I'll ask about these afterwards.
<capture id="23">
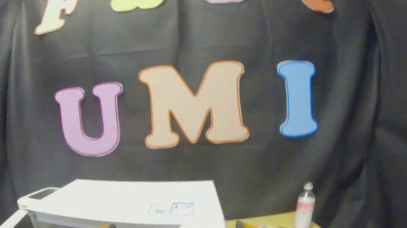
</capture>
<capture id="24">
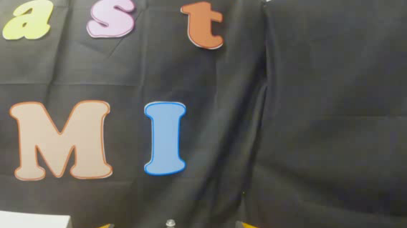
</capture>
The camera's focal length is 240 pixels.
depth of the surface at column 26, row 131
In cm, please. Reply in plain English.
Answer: Approximately 64.9 centimeters.
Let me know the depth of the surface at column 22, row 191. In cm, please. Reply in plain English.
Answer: About 60.7 centimeters from the camera.
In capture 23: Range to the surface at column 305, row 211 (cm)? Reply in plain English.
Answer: I'd estimate 66.7 centimeters.
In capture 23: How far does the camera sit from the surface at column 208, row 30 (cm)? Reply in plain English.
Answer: Depth: 83.4 centimeters.
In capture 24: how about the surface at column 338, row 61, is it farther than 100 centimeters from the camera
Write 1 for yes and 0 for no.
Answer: 0
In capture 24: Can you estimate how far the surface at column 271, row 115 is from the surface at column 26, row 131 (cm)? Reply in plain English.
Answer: About 99.3 centimeters apart.
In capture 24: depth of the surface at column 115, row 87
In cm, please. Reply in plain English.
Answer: That's 81.6 centimeters.
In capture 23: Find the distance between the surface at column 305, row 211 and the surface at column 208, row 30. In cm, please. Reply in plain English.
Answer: Around 82.3 centimeters.
